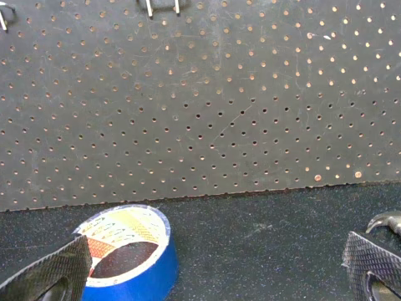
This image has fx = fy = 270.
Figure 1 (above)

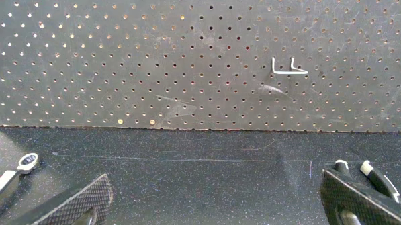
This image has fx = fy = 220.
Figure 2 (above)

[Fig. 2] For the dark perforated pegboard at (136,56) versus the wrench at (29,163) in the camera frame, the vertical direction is up.
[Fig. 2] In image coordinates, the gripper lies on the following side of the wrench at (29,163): right.
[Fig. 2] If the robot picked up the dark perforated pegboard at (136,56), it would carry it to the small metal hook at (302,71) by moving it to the right in the frame.
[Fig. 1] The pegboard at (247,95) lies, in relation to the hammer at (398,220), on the left side of it in the image.
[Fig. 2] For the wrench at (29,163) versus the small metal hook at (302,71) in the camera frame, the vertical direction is down.
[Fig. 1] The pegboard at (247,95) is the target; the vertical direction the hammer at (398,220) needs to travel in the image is up.
